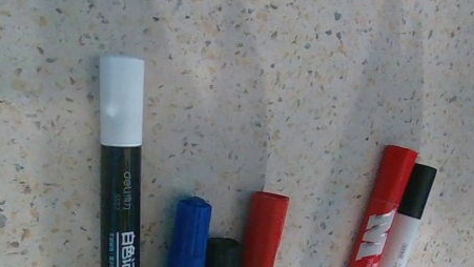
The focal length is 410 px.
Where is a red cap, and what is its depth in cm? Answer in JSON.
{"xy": [269, 208], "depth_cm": 18.3}
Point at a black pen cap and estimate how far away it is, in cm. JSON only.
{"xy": [423, 175], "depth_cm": 23.3}
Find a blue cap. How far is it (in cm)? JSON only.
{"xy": [193, 211], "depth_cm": 16.2}
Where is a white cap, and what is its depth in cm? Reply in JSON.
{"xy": [122, 73], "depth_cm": 13.8}
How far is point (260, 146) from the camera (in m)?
0.189
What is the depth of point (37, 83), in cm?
13.9
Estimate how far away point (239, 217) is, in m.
0.191
